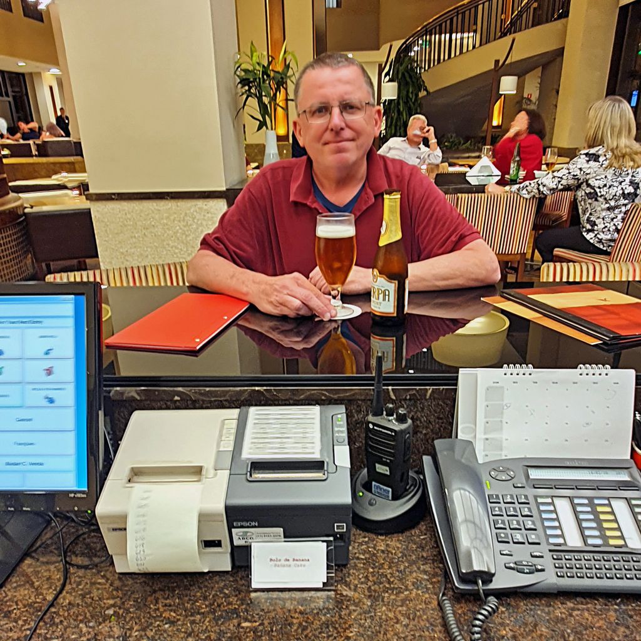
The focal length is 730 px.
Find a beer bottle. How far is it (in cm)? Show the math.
Position in the image: (390, 266)
Endpoints: (389, 323), (392, 189)
Apparent size = √((392 - 389)² + (323 - 189)²) = 134 px
True size ≈ 22.9 cm
Distance from the camera = focal length · true size / apparent size = 730 · 22.9 / 134 = 124.8 cm
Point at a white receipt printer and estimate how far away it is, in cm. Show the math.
Position in the image: (169, 492)
Endpoints: (151, 571), (190, 409)
Apparent size = √((190 - 151)² + (571 - 409)²) = 167 px
True size ≈ 20.8 cm
Distance from the camera = focal length · true size / apparent size = 730 · 20.8 / 167 = 90.9 cm
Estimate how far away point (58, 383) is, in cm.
93.6
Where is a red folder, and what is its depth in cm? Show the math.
Position in the image: (180, 324)
Endpoints: (106, 346), (248, 303)
Apparent size = √((248 - 106)² + (346 - 303)²) = 148 px
True size ≈ 26.1 cm
Distance from the camera = focal length · true size / apparent size = 730 · 26.1 / 148 = 128.7 cm
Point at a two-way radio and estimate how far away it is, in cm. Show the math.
Position in the image: (386, 444)
Endpoints: (379, 354), (392, 499)
Apparent size = √((392 - 379)² + (499 - 354)²) = 146 px
True size ≈ 19.3 cm
Distance from the camera = focal length · true size / apparent size = 730 · 19.3 / 146 = 96.5 cm
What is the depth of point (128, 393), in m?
1.106
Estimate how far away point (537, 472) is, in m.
0.984
